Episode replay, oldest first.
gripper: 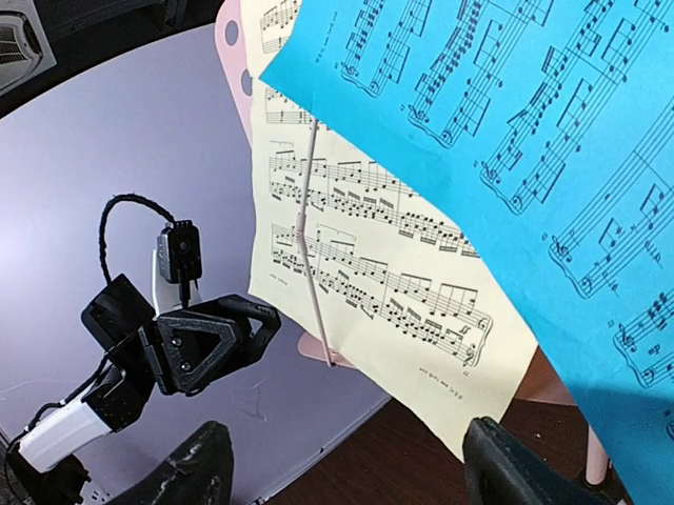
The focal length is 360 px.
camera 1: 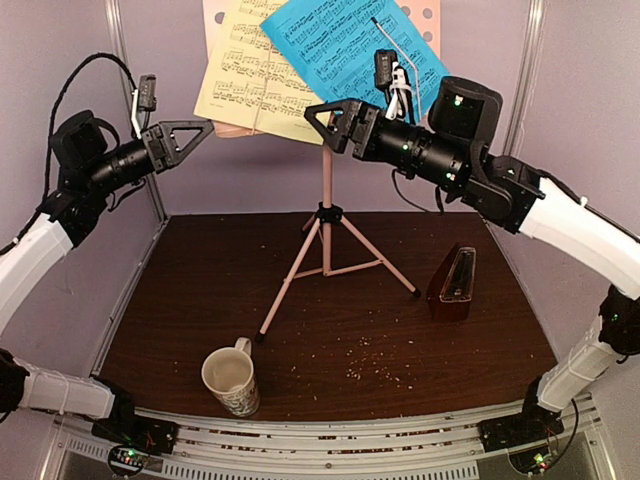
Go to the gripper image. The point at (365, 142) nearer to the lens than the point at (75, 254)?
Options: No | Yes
Yes
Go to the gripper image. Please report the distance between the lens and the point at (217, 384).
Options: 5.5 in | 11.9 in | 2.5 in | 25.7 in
25.7 in
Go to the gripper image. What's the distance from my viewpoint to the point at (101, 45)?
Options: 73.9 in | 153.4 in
73.9 in
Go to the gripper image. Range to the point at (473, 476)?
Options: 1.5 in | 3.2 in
3.2 in
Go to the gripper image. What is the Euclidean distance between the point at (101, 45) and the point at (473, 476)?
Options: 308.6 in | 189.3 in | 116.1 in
116.1 in
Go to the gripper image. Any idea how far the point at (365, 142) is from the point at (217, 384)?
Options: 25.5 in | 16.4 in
25.5 in
